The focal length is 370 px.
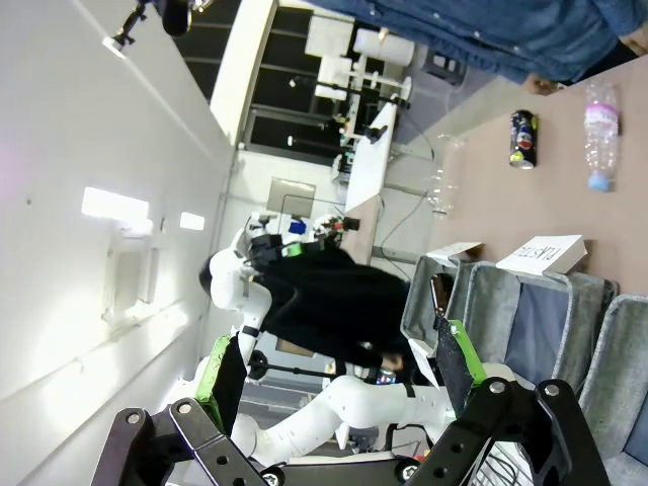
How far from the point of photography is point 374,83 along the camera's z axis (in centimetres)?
480.5

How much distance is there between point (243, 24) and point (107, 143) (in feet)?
12.685

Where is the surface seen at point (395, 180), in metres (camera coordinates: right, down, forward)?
(0.649, -0.629, 3.263)

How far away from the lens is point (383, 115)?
209.0 centimetres

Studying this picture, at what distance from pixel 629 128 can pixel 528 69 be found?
264 millimetres

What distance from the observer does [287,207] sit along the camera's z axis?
5.434 m

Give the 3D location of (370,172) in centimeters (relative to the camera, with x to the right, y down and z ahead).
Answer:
(28.5, -47.6, 222.2)

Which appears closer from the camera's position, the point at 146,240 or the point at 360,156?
the point at 360,156

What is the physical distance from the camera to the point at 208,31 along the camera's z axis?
4.758 metres

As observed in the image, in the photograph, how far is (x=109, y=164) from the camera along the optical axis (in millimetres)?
2166

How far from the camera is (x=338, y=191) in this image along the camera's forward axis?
551.0 cm

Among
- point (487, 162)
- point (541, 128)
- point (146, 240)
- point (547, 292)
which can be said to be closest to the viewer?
point (547, 292)

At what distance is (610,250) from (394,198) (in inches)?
108.72

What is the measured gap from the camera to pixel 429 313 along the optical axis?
97.2cm

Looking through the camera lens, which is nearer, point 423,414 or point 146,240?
point 423,414

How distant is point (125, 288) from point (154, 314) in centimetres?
74.8

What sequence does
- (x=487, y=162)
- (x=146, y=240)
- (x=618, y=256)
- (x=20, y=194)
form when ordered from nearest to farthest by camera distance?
(x=618, y=256), (x=487, y=162), (x=20, y=194), (x=146, y=240)

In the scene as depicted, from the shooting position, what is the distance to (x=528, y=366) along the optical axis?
549 millimetres

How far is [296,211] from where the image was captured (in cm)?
544.5

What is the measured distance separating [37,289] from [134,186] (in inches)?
48.93

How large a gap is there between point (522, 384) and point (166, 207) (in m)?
3.383

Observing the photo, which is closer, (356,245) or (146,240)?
(356,245)

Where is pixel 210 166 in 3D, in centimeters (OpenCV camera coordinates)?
(-143.0, -105.7, 444.0)
